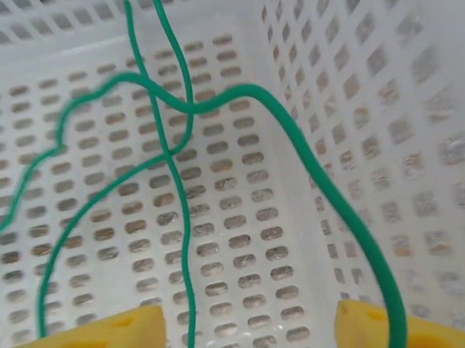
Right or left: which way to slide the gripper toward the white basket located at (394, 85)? right
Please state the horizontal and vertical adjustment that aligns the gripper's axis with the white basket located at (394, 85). 0.037 m right and 0.063 m up
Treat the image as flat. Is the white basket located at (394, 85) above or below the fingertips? above
